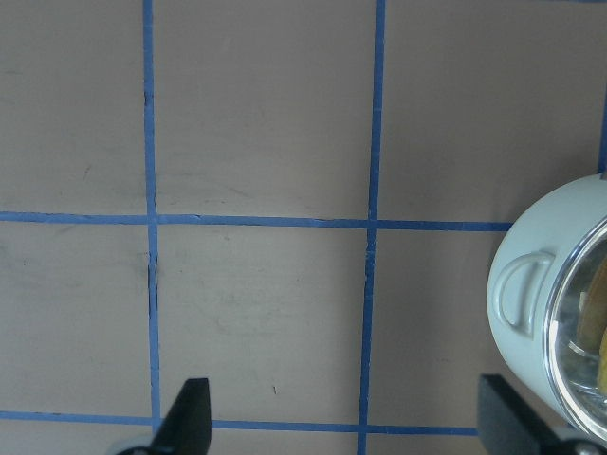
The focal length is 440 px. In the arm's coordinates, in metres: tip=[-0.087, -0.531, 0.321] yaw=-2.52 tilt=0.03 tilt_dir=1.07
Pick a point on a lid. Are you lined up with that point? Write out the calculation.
Lid: pixel (579, 386)
Spot straight below the gripper: (326, 246)
Offset right in the picture ≈ 0.211 m
Offset up in the picture ≈ -0.103 m
Picture right, in the arm's axes = (cos(yaw), sin(yaw)) = (cos(-2.52), sin(-2.52)) = (-0.813, -0.582)
Picture up, in the arm's axes = (-sin(yaw), cos(yaw)) = (0.582, -0.813)
Move = offset right · picture right + offset up · picture up = 0.211 · (-0.813, -0.582) + (-0.103) · (0.582, -0.813) = (-0.231, -0.039) m
New position = tip + move = (-0.087, -0.531) + (-0.231, -0.039) = (-0.318, -0.570) m
Length of the move = √((-0.231)² + (-0.039)²) = 0.234 m
Lined up (within 0.02 m)? 0.234 ≥ 0.02, so no
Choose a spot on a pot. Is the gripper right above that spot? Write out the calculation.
Pot: pixel (546, 288)
Spot straight below the gripper: (326, 246)
Offset right in the picture ≈ 0.170 m
Offset up in the picture ≈ -0.013 m
Picture right, in the arm's axes = (cos(yaw), sin(yaw)) = (cos(-2.52), sin(-2.52)) = (-0.813, -0.582)
Picture up, in the arm's axes = (-sin(yaw), cos(yaw)) = (0.582, -0.813)
Move = offset right · picture right + offset up · picture up = 0.170 · (-0.813, -0.582) + (-0.013) · (0.582, -0.813) = (-0.146, -0.088) m
New position = tip + move = (-0.087, -0.531) + (-0.146, -0.088) = (-0.233, -0.619) m
Length of the move = √((-0.146)² + (-0.088)²) = 0.170 m
Lined up (within 0.02 m)? 0.170 ≥ 0.02, so no
